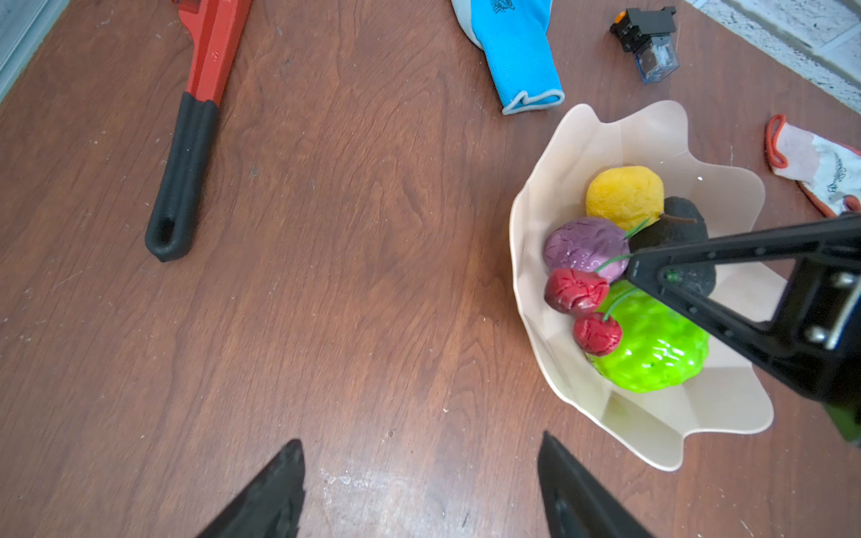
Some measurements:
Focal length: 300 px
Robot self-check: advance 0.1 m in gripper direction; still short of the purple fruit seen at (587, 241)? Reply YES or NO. YES.
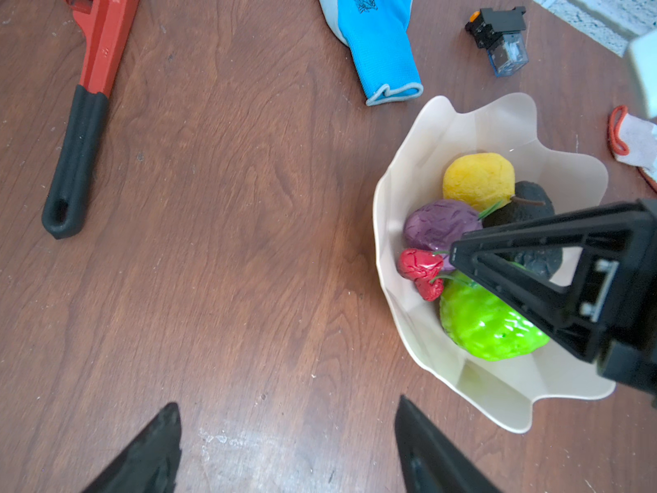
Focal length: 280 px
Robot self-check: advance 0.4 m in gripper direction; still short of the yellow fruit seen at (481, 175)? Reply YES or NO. NO.
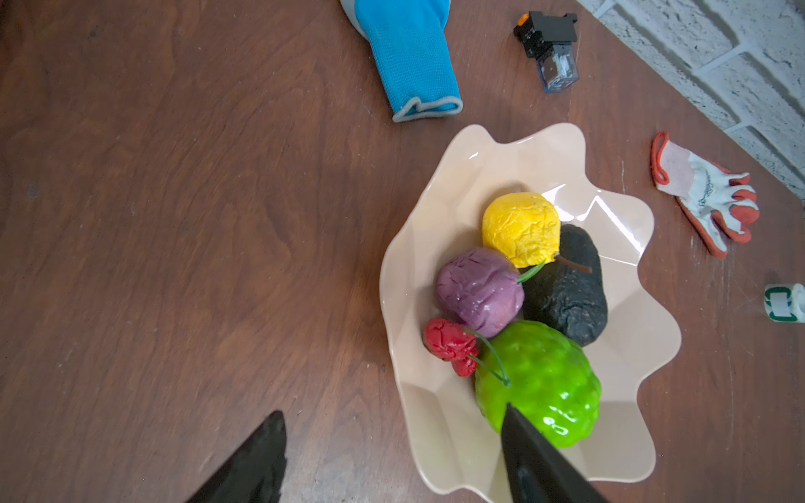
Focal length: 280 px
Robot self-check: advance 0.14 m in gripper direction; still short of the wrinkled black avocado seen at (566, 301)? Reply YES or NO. NO.
